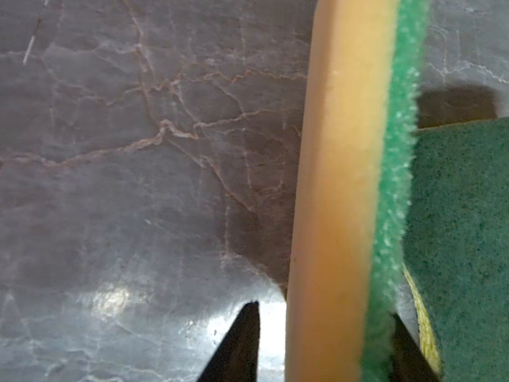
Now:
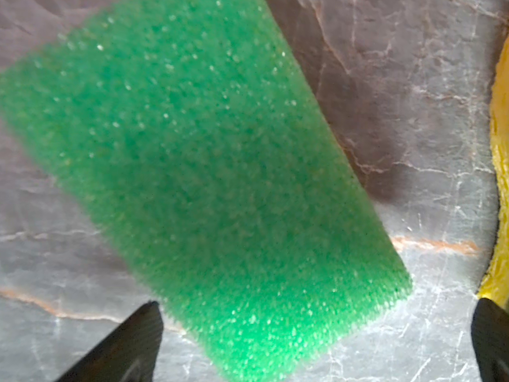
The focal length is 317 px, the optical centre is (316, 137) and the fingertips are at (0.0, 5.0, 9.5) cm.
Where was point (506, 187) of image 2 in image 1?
[409, 280]
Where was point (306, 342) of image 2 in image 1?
out of view
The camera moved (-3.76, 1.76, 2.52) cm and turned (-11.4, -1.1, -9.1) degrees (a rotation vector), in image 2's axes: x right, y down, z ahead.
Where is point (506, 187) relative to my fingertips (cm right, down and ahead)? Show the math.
In image 1: (409, 280)
Lens distortion: small
Without the rotation = (409, 280) rotated by (11.4, 1.1, 9.1) degrees = (391, 222)
Disparity in x = 391 - 506 = -115 px
Pixels from centre = 391 - 316 = 75 px
Depth = (focal length * move right - pixels from centre * move ahead) / disparity = (317 * (-3.76) - 75 * 2.52) / (-115) = (-1191.92 - 189) / (-115) = -1380.92 / (-115) = 12.0 cm
Right of the camera = (x - centre x) * depth / focal length = (506 - 316) * 12.0 / 317 = 7.2 cm
Down from the camera = (y - centre y) * depth / focal length = (187 - 137) * 12.0 / 317 = 1.9 cm
From the fingertips = (right, down, depth) - fingertips = (7.2, 1.9, 12.0) - (0.0, 5.0, 9.5) = (7.2, -3.1, 2.5) cm
Would closing now pinch that exact spot? no
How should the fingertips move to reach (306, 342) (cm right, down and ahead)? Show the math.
In image 1: out of view, so can't triangulate
Depth by eye ~ 10.0 cm
Right of the camera ~ -0.3 cm
Down from the camera ~ 6.1 cm
From the fingertips = (right, down, depth) - fingertips = (-0.3, 6.1, 10.0) - (0.0, 5.0, 9.5) = (-0.3, 1.1, 0.5) cm
Would closing now pinch that exact spot? maybe
